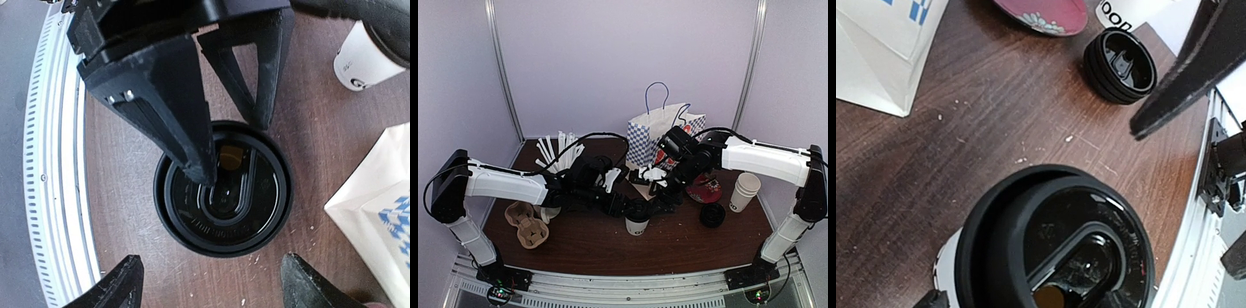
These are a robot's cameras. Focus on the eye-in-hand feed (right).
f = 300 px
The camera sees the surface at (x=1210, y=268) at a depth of 0.343 meters.
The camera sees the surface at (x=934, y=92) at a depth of 0.228 meters.
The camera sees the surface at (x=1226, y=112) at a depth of 0.567 meters.
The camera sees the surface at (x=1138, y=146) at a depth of 0.341 meters.
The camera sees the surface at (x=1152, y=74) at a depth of 0.332 meters.
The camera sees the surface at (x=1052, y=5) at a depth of 0.347 meters.
